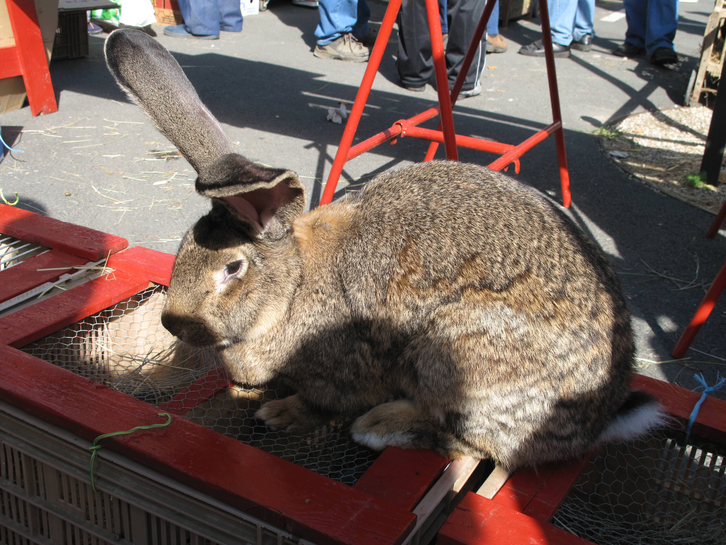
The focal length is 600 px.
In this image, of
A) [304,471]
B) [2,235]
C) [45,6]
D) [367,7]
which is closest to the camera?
[304,471]

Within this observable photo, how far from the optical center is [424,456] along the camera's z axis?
1.88 meters

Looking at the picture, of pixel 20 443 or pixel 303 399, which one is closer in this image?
pixel 20 443

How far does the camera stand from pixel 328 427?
7.17ft

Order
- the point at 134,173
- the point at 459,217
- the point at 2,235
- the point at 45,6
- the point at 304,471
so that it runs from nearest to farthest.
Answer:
the point at 304,471 → the point at 459,217 → the point at 2,235 → the point at 134,173 → the point at 45,6

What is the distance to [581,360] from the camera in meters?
1.81

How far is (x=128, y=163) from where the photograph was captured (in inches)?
190

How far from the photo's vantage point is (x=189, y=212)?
4.15 meters

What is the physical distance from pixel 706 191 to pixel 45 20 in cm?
597

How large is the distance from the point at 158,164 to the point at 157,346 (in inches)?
107

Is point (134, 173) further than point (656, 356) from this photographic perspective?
Yes

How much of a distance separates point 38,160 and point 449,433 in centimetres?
416

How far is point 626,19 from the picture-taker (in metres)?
9.58

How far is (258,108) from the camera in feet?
19.9

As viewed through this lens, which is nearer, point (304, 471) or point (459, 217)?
point (304, 471)

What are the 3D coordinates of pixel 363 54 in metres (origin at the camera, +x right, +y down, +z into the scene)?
(0.00, -2.89, 7.93)

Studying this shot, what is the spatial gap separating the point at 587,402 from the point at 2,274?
229cm

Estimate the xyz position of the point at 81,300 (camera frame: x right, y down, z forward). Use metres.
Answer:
(-1.11, 0.11, 2.37)

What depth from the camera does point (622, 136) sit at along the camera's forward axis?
592 cm

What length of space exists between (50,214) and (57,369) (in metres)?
2.38

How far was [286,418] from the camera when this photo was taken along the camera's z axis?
211 centimetres

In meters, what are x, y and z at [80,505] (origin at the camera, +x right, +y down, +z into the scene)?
(-0.80, 0.66, 1.70)

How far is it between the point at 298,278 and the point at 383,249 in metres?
0.32
